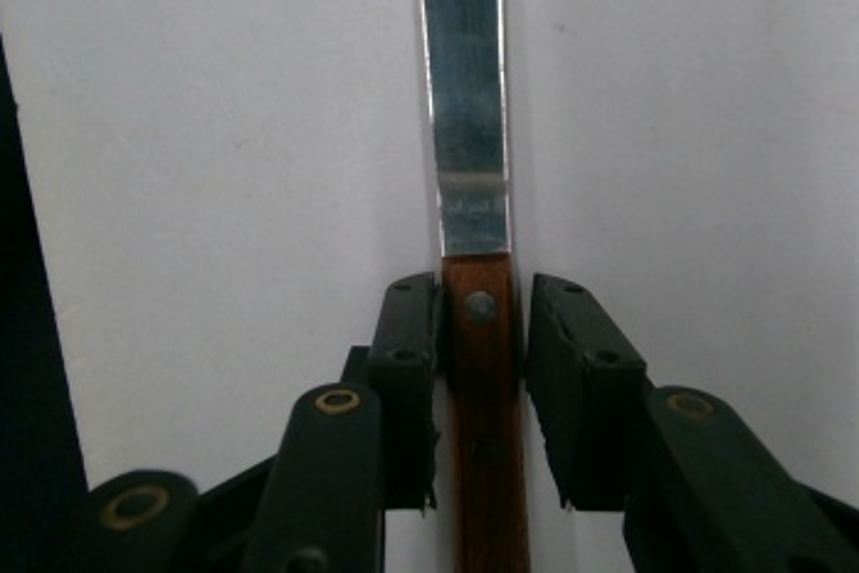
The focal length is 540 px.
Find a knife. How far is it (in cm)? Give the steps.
Location: (497, 393)
Edges: (444, 277), (513, 274)
Span in pixels = √((513 - 444)² + (277 - 274)²) = 69 px
True span ≈ 1.1 cm
Depth = focal length · true span / span in pixels = 540 · 1.1 / 69 = 8.6 cm
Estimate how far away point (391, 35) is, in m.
0.10
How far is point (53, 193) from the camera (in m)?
0.10
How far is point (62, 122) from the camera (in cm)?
10.2
